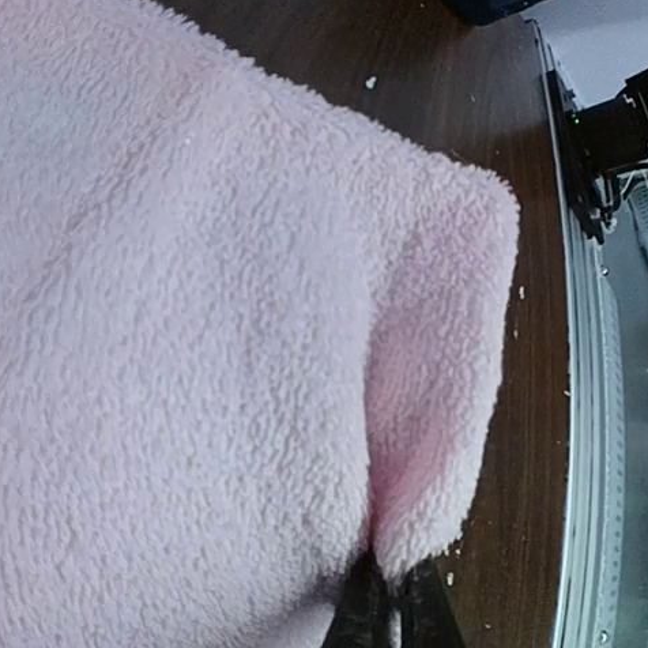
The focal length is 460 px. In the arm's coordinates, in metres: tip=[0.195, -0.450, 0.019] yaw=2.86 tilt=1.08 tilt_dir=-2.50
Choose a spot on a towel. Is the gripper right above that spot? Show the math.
Towel: pixel (223, 297)
Where the gripper would land: (390, 571)
Offset right in the picture ~ -0.049 m
Offset up in the picture ~ 0.048 m
Picture right, in the arm's axes = (cos(yaw), sin(yaw)) = (cos(2.86), sin(2.86)) = (-0.961, 0.278)
Picture up, in the arm's axes = (-sin(yaw), cos(yaw)) = (-0.278, -0.961)
Move = offset right * picture right + offset up * picture up = -0.049 * (-0.961, 0.278) + 0.048 * (-0.278, -0.961) = (0.034, -0.060) m
Goal = tip + move = (0.195, -0.450) + (0.034, -0.060) = (0.229, -0.510) m
Distance to move = sqrt(0.034**2 + (-0.060)**2) = 0.069 m
Lined up (within 0.02 m)? 0.069 >= 0.02, so no
